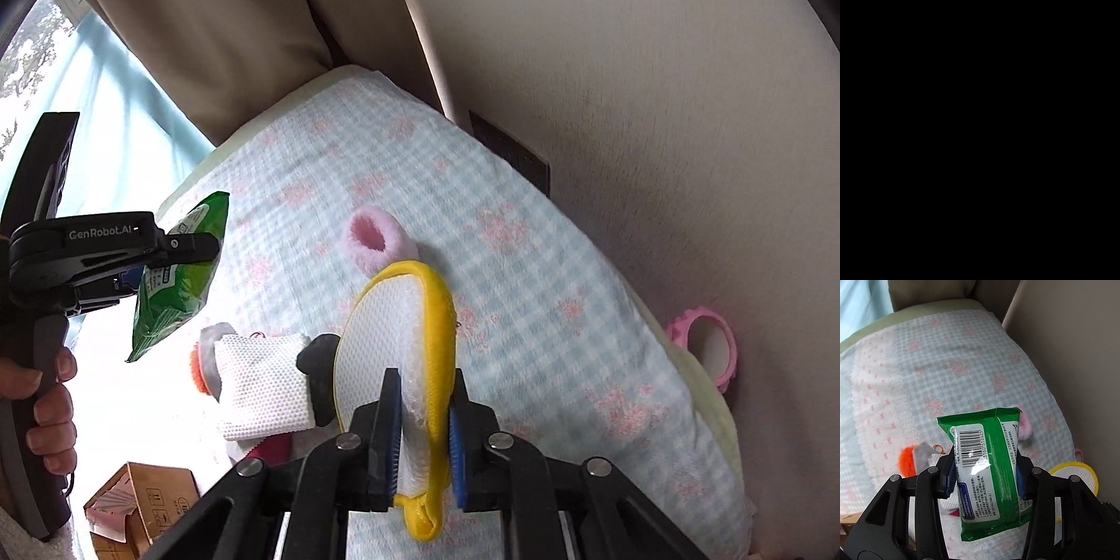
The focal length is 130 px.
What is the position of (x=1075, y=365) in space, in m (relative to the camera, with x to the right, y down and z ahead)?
(0.341, -0.193, 0.355)

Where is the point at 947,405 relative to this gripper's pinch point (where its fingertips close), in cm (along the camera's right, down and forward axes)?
(-7.8, -5.9, 15.6)

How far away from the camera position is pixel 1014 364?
1.132 ft

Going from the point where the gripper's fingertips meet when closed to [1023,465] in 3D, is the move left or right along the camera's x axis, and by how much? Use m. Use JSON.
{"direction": "right", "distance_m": 0.023}

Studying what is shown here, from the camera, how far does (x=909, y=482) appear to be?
0.071m

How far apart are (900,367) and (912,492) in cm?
33.0

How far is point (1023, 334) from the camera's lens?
1.682 ft

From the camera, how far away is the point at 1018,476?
3.24 inches

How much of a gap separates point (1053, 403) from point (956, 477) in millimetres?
341

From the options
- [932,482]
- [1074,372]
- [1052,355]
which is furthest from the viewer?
[1052,355]

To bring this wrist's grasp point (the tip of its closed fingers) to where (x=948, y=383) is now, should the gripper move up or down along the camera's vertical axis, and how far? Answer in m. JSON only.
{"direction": "up", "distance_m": 0.112}

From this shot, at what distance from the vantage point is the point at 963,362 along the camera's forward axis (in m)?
0.318

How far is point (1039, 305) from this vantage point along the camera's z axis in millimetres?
341

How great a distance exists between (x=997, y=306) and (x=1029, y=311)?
175 millimetres

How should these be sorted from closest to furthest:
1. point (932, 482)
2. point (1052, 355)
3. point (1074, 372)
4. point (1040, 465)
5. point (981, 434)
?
1. point (932, 482)
2. point (981, 434)
3. point (1040, 465)
4. point (1074, 372)
5. point (1052, 355)

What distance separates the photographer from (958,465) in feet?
0.287

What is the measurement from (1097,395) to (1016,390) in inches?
12.07

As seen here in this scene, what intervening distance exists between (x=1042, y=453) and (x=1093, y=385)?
304 mm

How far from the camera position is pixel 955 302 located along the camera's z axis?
0.388 metres

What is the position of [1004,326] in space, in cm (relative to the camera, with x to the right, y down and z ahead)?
(13.0, -51.7, 59.9)

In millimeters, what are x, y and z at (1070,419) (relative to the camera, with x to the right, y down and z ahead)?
(381, 3, 472)

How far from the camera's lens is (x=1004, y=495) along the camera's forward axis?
81 millimetres

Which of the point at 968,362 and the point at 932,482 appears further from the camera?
the point at 968,362

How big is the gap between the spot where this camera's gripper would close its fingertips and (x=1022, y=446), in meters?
0.196

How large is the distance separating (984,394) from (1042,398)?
0.525ft

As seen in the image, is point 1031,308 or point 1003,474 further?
point 1031,308

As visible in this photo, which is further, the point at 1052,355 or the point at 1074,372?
the point at 1052,355
